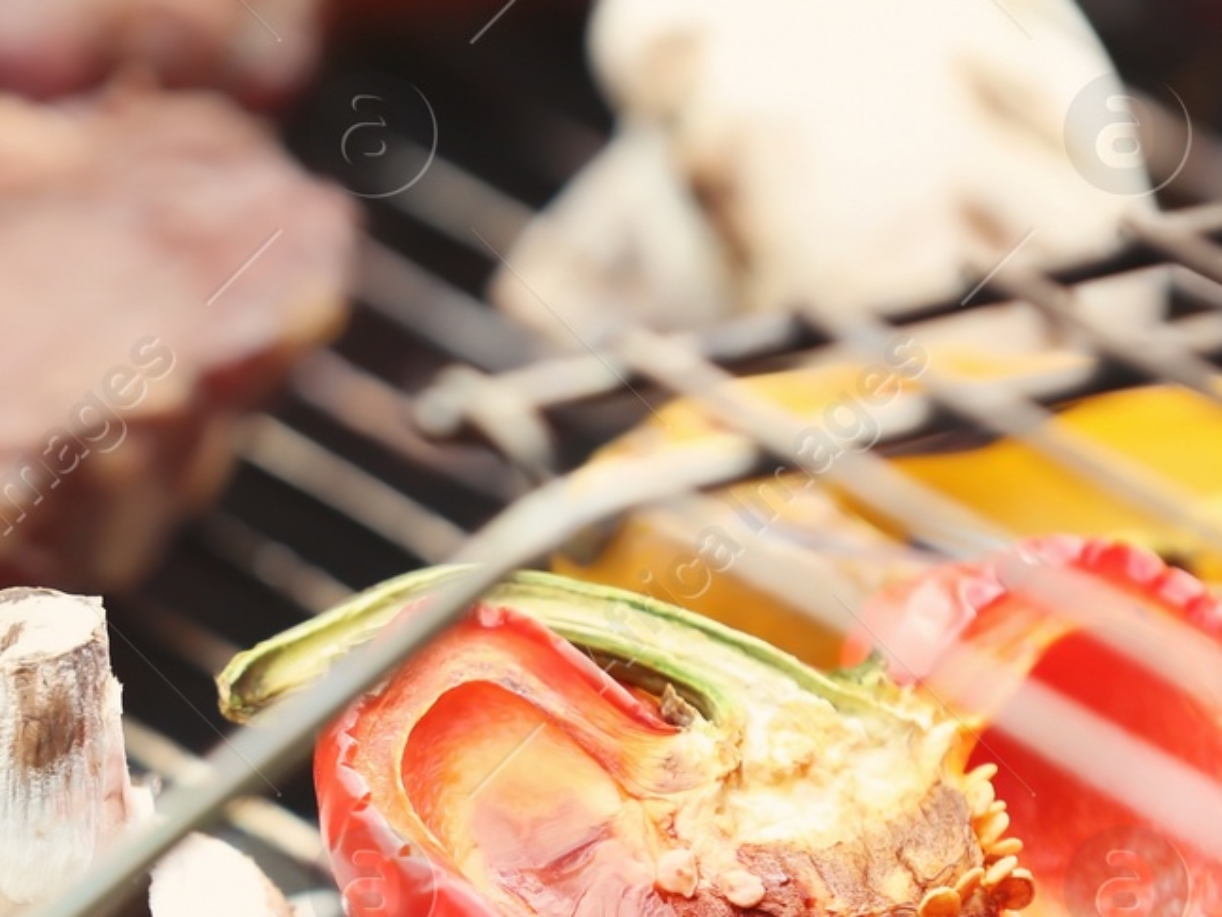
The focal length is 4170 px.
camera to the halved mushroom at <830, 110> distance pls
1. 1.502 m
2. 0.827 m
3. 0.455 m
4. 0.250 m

3.

